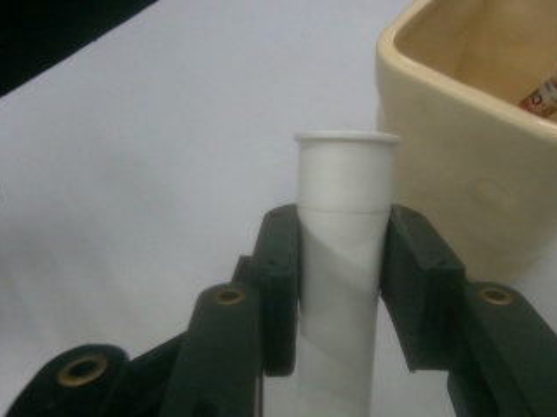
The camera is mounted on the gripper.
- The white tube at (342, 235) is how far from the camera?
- The camera is 7.7cm from the white tube at (342, 235).
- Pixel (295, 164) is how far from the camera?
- The camera is 25.5cm from pixel (295, 164).
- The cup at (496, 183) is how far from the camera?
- The camera is 11.8cm from the cup at (496, 183).
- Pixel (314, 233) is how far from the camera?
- The camera is 8.0cm from pixel (314, 233).
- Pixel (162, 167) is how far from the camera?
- The camera is 28.0cm from pixel (162, 167).
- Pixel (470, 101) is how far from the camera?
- The camera is 10.5cm from pixel (470, 101).
